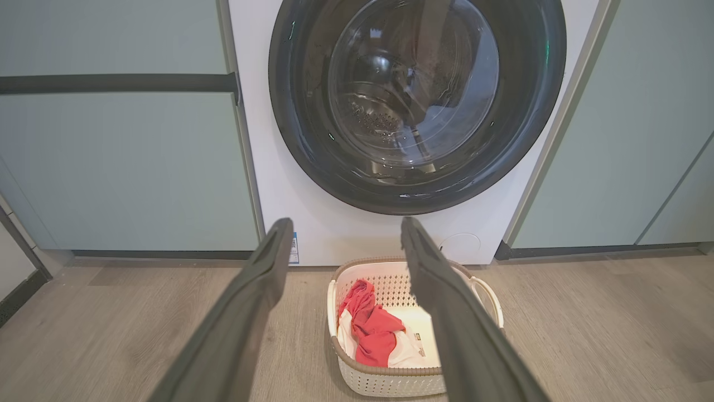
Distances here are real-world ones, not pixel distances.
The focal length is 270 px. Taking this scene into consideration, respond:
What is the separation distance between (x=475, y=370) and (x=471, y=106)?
1.765 ft

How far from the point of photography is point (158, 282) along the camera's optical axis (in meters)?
0.727

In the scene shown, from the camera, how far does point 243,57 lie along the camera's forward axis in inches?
17.84

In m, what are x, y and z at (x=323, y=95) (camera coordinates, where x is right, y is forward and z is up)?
(-0.059, 0.497, 0.177)

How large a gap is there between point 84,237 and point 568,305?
123.8cm

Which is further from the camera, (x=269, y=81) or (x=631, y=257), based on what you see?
(x=631, y=257)

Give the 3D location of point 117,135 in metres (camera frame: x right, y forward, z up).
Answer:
(-0.462, 0.521, 0.112)

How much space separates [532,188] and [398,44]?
0.461 meters

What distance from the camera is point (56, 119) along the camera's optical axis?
0.494 m

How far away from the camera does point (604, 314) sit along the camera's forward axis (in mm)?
670

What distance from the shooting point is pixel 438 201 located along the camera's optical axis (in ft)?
1.888

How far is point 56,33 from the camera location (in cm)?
41.5

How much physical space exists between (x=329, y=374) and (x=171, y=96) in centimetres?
60.0

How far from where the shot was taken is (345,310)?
21.93 inches

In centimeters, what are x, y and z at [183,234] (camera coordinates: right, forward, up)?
(-42.0, 66.7, -10.0)

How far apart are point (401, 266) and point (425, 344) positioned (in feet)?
0.567

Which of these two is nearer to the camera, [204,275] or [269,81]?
[269,81]

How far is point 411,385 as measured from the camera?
44.6 centimetres

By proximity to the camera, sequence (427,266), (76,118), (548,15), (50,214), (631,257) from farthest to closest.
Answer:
(631,257)
(50,214)
(76,118)
(548,15)
(427,266)

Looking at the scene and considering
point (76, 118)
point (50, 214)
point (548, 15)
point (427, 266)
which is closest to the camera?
point (427, 266)

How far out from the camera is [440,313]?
71 mm

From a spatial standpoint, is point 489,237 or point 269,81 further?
point 489,237

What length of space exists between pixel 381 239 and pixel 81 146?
669 mm
